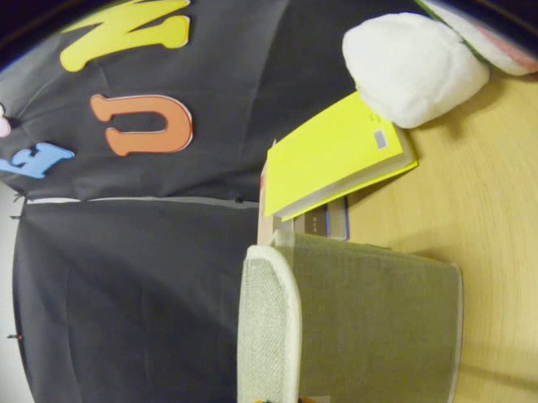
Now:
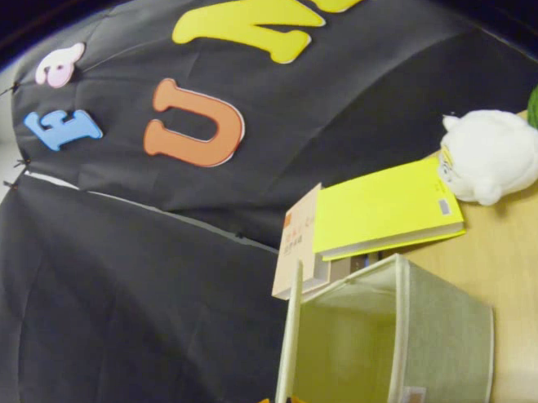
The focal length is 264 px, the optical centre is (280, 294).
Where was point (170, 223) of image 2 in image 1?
[170, 207]
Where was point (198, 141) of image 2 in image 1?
[156, 133]
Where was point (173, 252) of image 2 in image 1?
[180, 232]
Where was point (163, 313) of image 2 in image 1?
[186, 289]
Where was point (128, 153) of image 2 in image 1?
[104, 160]
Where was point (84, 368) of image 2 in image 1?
[129, 352]
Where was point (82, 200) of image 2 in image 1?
[85, 209]
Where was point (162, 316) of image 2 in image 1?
[185, 292]
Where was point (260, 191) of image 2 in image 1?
[235, 158]
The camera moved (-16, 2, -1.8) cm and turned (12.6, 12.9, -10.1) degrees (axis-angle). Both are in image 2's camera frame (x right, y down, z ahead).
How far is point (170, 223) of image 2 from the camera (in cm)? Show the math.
In image 1: (170, 207)
Lens distortion: too large to triangulate
Depth by eye ≈ 88.4 cm
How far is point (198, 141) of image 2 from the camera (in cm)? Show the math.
In image 1: (156, 133)
Lens distortion: too large to triangulate
Depth by eye ≈ 57.0 cm
